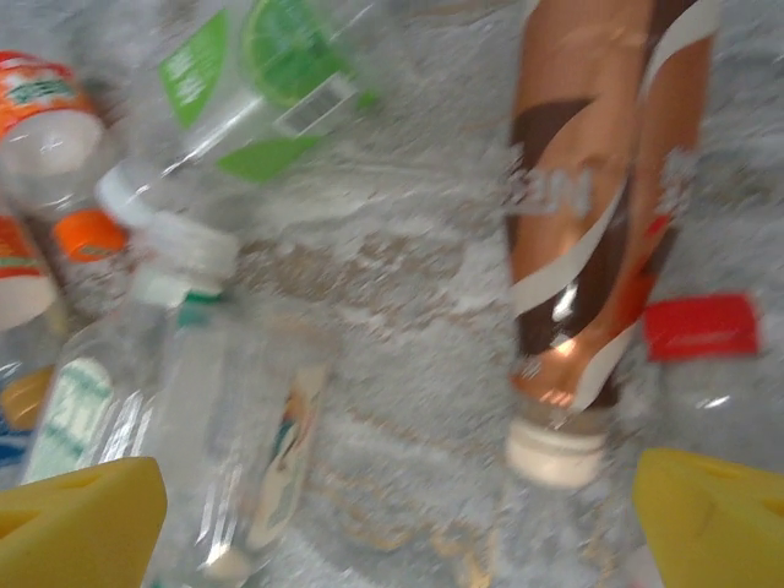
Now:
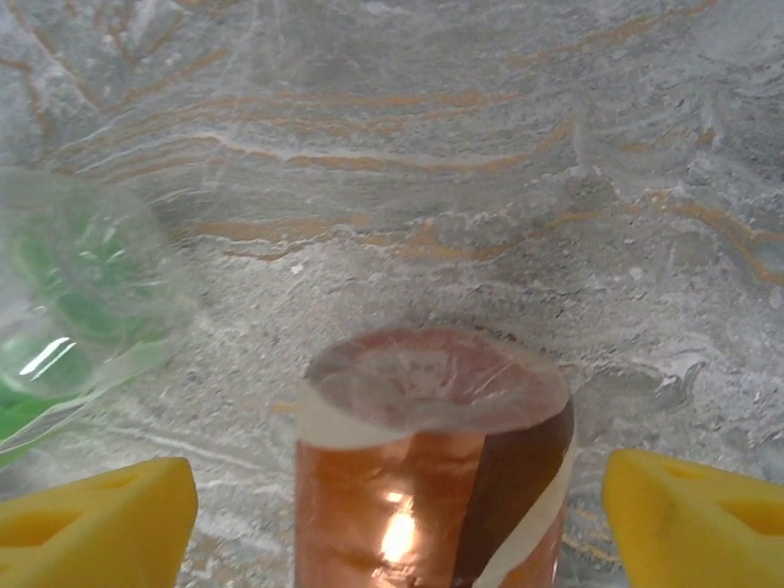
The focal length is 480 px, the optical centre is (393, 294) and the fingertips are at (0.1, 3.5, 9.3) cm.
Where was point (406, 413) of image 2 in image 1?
out of view
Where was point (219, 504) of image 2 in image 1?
[411, 209]
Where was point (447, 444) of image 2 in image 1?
out of view
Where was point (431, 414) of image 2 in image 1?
out of view
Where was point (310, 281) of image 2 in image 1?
[497, 34]
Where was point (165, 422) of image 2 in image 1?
[375, 153]
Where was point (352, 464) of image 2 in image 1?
out of view
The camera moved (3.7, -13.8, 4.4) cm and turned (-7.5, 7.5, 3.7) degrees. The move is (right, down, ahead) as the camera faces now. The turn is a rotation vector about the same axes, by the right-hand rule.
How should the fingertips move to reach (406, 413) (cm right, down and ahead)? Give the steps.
Match in image 1: out of view, so can't triangulate
Estimated depth ≈ 8.7 cm
Right of the camera = (x - centre x) * depth / focal length = (406 - 393) * 8.7 / 480 = 0.2 cm
Down from the camera = (y - centre y) * depth / focal length = (413 - 294) * 8.7 / 480 = 2.2 cm
From the fingertips = (right, down, depth) - fingertips = (0.2, 2.2, 8.7) - (0.1, 3.5, 9.3) = (0.1, -1.3, -0.6) cm
Would closing now pinch that exact spot? maybe
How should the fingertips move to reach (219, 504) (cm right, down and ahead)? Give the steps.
Match in image 1: (411, 209)
Lens distortion: small
Without the rotation = (411, 209) rotated by (7.5, -7.5, -3.7) degrees = (340, 143)
Parallax in y = 143 - 504 = -361 px
Pixels from centre = 143 - 294 = -151 px
Depth = (focal length * move down - pixels from centre * move ahead) / parallax = (480 * (-13.8) - (-151) * 4.4) / (-361) = (-6624 - (-664.4)) / (-361) = -5959.6 / (-361) = 16.5 cm
Right of the camera = (x - centre x) * depth / focal length = (219 - 393) * 16.5 / 480 = -6.0 cm
Down from the camera = (y - centre y) * depth / focal length = (504 - 294) * 16.5 / 480 = 7.2 cm
From the fingertips = (right, down, depth) - fingertips = (-6.0, 7.2, 16.5) - (0.1, 3.5, 9.3) = (-6.1, 3.7, 7.2) cm
Would closing now pinch that exact spot? no
